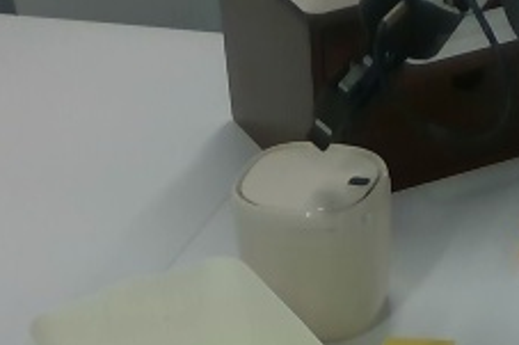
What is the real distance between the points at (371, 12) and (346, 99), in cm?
6.7
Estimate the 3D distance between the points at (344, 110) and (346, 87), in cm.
2.5
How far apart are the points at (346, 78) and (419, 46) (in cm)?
6.0
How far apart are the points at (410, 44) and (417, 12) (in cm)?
2.8
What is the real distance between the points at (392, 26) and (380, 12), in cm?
1.4
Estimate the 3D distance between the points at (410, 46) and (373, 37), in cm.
2.9
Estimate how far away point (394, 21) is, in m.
1.047
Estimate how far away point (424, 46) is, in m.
1.062
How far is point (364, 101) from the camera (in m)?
1.114
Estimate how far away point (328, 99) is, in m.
1.091
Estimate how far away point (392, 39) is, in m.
1.057
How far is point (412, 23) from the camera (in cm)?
104.4
